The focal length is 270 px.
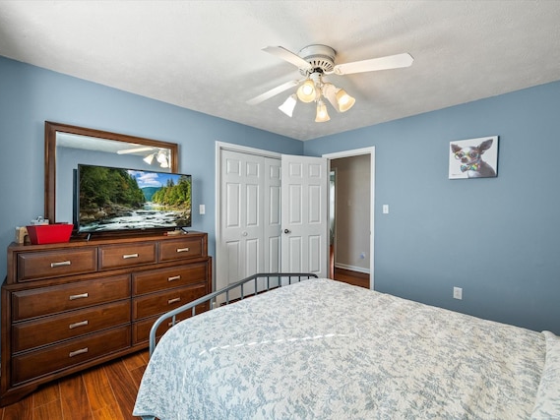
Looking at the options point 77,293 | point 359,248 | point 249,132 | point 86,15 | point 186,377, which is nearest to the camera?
point 186,377

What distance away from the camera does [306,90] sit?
5.34ft

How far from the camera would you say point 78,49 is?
183cm

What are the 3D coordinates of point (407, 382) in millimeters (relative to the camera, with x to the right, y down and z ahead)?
(455, 611, 938)

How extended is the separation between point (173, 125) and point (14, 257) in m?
1.73

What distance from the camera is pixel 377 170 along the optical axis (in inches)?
134

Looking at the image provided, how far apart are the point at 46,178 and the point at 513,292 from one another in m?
4.13

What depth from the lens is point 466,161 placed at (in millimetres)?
2705

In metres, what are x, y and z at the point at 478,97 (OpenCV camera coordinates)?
(1.95, -1.10, 2.57)

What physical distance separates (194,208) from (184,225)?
1.07 feet

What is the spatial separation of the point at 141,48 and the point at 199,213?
168 centimetres

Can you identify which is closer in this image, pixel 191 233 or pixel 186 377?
pixel 186 377

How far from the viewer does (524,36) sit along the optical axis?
63.0 inches

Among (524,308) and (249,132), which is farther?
(249,132)

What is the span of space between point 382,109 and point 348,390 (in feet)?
9.05

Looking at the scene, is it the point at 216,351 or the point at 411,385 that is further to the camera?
the point at 216,351

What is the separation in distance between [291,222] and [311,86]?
2.27 metres

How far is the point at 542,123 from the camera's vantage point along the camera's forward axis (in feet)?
7.54

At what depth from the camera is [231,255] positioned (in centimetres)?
339

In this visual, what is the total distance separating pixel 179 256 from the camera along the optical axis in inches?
95.9

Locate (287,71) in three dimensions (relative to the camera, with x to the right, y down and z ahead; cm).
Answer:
(6, -107, 206)

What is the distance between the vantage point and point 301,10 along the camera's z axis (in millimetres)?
1412

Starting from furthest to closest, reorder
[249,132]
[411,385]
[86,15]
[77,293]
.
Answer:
[249,132], [77,293], [86,15], [411,385]
